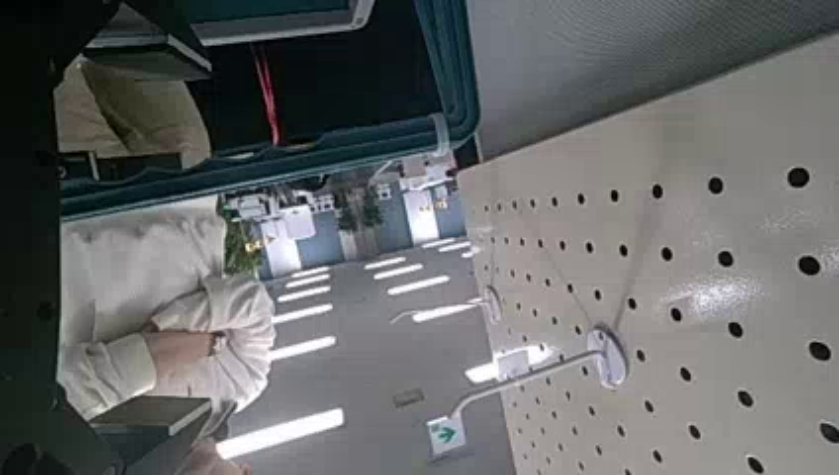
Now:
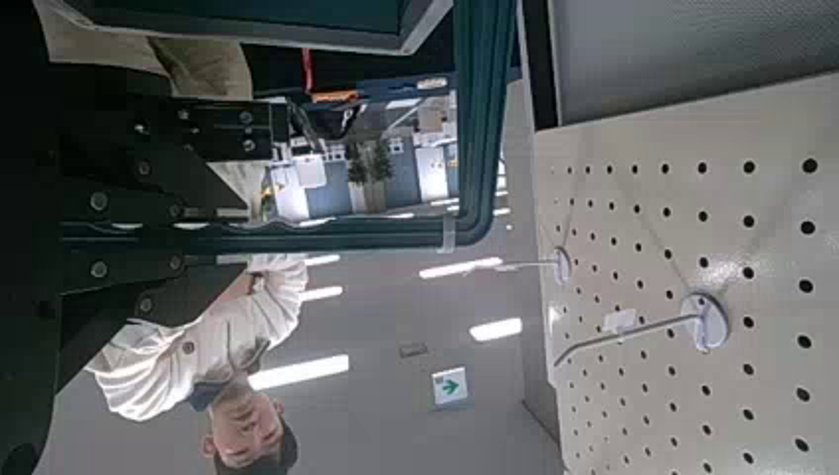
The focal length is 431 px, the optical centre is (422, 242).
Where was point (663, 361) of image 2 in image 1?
[584, 401]
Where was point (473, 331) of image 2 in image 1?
[470, 373]
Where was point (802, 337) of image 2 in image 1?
[683, 369]
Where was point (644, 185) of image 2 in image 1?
[541, 219]
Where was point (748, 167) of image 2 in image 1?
[614, 195]
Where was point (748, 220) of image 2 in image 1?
[623, 249]
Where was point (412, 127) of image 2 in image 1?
[398, 173]
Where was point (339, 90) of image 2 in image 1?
[309, 141]
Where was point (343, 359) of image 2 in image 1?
[337, 413]
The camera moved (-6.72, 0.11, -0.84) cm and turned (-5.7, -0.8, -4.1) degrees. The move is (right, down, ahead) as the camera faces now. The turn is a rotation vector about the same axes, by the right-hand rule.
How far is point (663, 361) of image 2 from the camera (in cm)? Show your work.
Match in image 1: (584, 401)
Lens distortion: small
Without the rotation = (584, 401) rotated by (5.7, 0.8, 4.1) degrees = (576, 365)
Disparity in x = 576 - 663 = -87 px
Pixels from centre = 576 - 422 = 154 px
Depth = (focal length · move right - pixels from centre · move ahead) / disparity = (431 · (-6.72) - 154 · (-0.84)) / (-87) = (-2896.32 - (-129.36)) / (-87) = -2766.96 / (-87) = 31.8 cm
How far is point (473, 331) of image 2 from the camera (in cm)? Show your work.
Match in image 1: (470, 373)
Lens distortion: small
Without the rotation = (470, 373) rotated by (5.7, 0.8, 4.1) degrees = (467, 331)
Disparity in x = 467 - 473 = -6 px, too small to triangulate
Depth ≈ 326.7 cm
